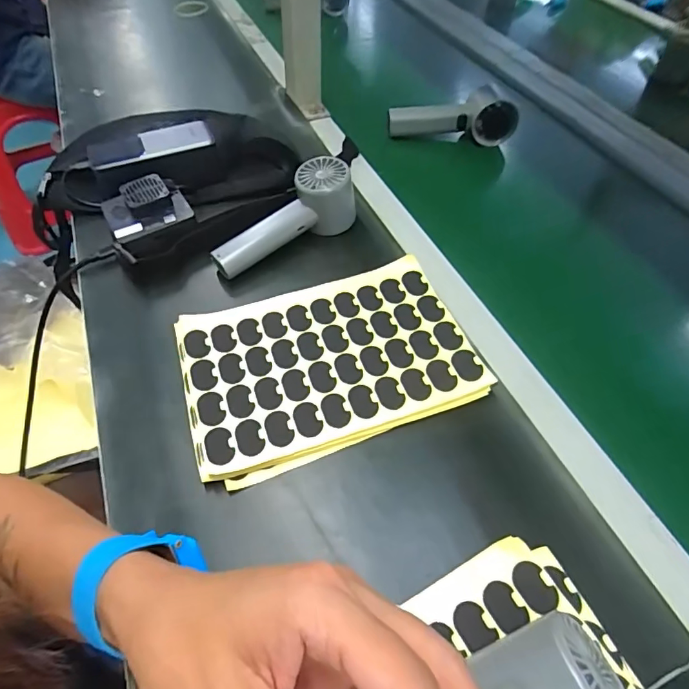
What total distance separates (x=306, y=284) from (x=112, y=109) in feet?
1.755

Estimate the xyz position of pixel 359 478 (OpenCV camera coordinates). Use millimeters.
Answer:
(11, 94, 333)

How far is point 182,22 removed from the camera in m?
0.929

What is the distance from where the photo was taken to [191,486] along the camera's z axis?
334 mm

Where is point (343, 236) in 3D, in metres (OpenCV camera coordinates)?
(-0.001, -0.112, 0.492)

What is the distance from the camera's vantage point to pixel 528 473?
318 millimetres

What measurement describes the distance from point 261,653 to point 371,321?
0.962 feet

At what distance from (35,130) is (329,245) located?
1749 millimetres

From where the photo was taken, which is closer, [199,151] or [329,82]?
[199,151]

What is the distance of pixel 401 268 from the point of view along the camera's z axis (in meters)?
0.438

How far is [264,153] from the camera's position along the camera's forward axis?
532 millimetres

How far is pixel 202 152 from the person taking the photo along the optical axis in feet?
1.699

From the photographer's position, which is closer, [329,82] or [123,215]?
[123,215]

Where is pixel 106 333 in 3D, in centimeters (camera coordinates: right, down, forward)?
(-20.8, -0.9, 41.3)

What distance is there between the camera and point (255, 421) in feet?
1.161

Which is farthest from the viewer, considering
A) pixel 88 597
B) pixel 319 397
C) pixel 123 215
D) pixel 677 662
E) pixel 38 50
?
pixel 38 50

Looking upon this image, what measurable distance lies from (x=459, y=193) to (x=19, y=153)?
1794mm

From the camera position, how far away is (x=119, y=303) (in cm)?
44.3

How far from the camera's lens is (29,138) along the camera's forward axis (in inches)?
67.29

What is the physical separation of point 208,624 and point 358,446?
8.10 inches

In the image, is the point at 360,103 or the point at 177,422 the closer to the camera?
the point at 177,422

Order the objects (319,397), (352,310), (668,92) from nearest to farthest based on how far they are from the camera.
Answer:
(319,397) < (352,310) < (668,92)

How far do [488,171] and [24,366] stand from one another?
2.586 feet
